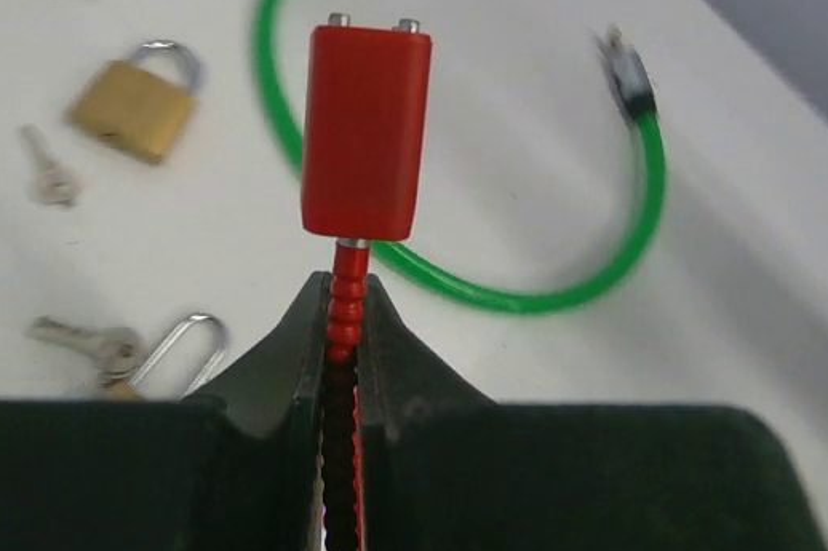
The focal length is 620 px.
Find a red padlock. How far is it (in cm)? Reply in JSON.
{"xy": [370, 72], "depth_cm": 9.0}
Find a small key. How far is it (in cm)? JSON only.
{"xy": [56, 184], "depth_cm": 28.0}
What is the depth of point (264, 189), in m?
0.321
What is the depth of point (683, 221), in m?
0.432
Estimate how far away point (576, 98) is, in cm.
45.1
